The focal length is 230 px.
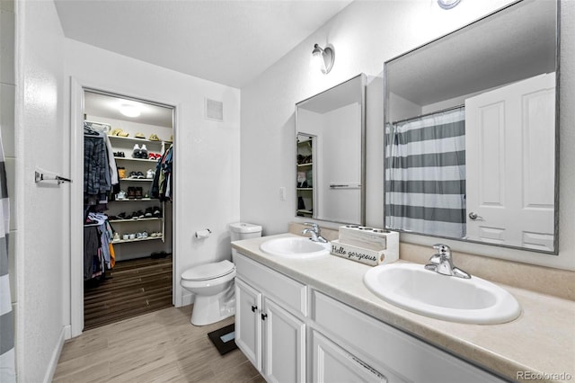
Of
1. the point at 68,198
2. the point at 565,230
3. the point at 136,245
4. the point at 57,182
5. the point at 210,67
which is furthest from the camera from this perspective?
the point at 136,245

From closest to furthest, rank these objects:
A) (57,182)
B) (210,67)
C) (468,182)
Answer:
(468,182), (57,182), (210,67)

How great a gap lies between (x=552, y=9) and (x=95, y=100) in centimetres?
424

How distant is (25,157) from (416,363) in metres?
1.66

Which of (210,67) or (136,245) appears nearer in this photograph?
(210,67)

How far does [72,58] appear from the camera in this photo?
75.6 inches

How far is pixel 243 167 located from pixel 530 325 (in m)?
2.51

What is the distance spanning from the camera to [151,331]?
1981mm

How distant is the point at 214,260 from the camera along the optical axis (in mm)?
2621

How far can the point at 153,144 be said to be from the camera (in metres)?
4.27

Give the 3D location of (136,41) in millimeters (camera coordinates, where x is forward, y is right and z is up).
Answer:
(1933, -1250, 1235)

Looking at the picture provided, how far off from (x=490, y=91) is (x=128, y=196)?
15.2 feet

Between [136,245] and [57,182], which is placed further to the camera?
[136,245]

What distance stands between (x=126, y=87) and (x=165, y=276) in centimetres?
238

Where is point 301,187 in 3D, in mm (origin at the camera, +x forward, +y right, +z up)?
(1956, 116, 34)

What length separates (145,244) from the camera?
163 inches

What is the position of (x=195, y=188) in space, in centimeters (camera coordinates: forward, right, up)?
(248, -98, 3)

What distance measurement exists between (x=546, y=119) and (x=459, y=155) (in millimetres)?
285

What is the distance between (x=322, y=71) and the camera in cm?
175

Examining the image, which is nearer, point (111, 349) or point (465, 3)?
point (465, 3)

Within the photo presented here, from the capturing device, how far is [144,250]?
4129mm

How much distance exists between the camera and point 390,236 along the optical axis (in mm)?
1187

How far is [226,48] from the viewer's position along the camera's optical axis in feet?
6.66
